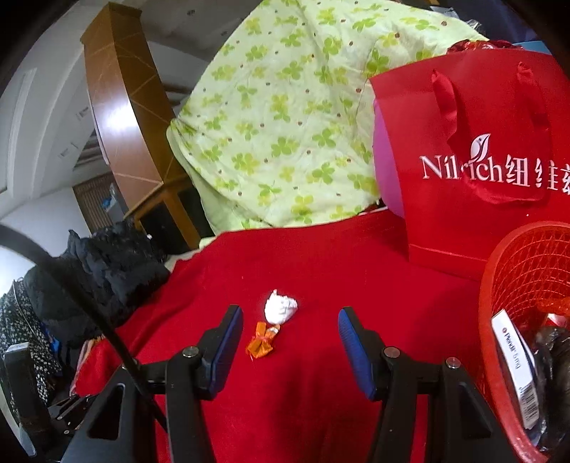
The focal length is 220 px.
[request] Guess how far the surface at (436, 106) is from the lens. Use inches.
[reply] 7.1 inches
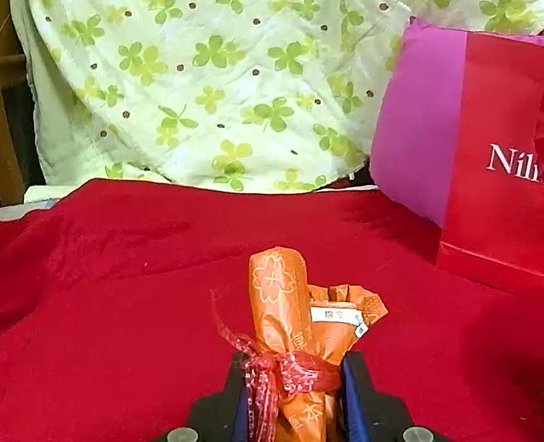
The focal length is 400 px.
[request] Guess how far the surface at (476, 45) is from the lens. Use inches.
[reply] 15.6 inches
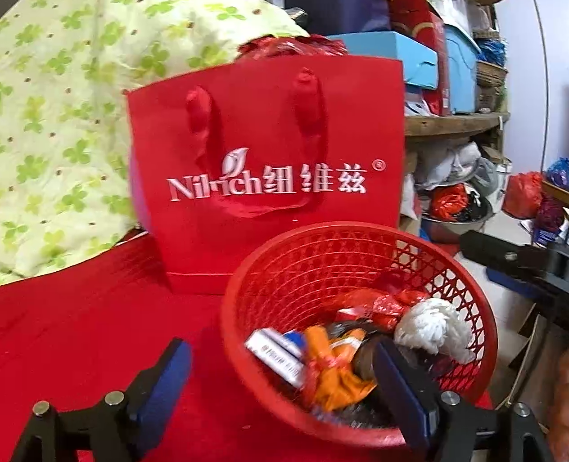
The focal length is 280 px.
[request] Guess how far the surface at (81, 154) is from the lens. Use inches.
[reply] 28.6 inches
